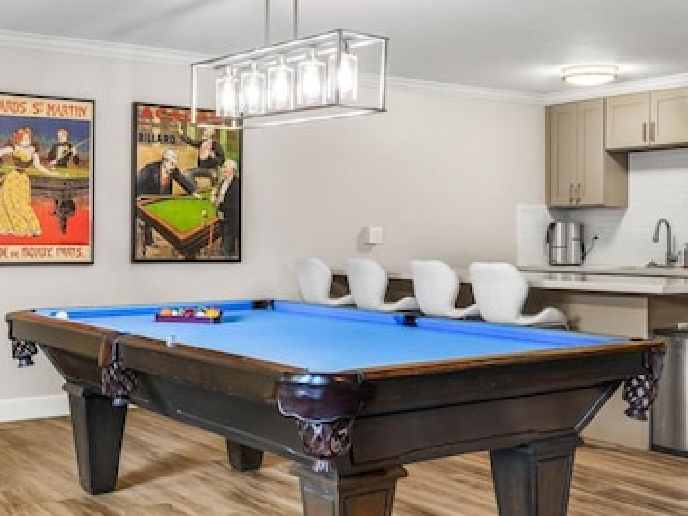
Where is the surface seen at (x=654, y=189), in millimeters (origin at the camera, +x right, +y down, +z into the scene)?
(2529, -558, 8189)

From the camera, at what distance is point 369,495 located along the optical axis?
2.84 metres

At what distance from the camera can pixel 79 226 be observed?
641 centimetres

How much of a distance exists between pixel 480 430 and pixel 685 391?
98.3 inches

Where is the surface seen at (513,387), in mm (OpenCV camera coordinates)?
(499, 382, 2976)

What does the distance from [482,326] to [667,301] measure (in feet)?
6.79

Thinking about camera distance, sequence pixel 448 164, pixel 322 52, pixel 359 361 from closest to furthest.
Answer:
pixel 359 361
pixel 322 52
pixel 448 164

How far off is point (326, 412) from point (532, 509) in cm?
104

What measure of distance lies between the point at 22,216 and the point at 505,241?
160 inches

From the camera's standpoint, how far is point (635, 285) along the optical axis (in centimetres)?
526

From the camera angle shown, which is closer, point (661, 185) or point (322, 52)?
point (322, 52)

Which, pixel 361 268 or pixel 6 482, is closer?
pixel 6 482

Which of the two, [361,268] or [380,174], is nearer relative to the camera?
[361,268]

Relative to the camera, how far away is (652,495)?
14.4 feet

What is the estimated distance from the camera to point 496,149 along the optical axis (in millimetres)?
8458

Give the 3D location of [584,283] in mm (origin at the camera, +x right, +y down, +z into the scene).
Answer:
(1285, 138, 5381)

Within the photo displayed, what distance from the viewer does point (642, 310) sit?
5.24 metres

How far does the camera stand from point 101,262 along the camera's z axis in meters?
6.52

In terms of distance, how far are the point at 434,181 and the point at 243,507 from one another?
14.3 feet

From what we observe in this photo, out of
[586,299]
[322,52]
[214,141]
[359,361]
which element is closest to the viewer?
[359,361]

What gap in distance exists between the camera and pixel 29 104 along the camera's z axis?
20.5ft

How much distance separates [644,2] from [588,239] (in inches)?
148

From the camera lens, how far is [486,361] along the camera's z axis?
9.45 ft
